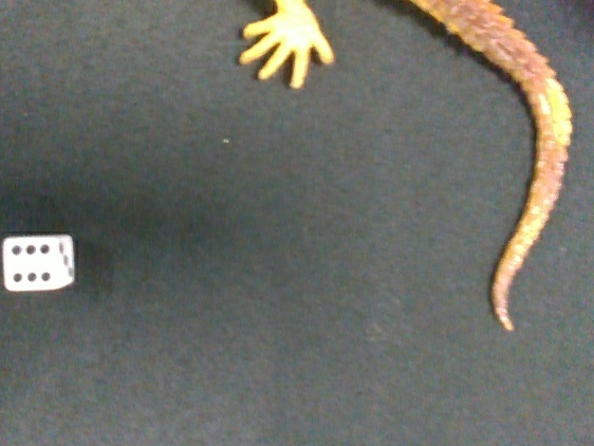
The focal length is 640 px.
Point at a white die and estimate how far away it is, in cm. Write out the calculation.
Pixel: (38, 263)
Edge pixels: (37, 236), (39, 290)
Size in pixels = sqrt((39 - 37)^2 + (290 - 236)^2) = 54 px
Actual size: about 1.6 cm
Depth = focal length * actual size / size in pixels = 640 * 1.6 / 54 = 19.0 cm
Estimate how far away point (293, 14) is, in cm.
20.1
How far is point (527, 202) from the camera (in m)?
0.207
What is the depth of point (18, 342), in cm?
21.1
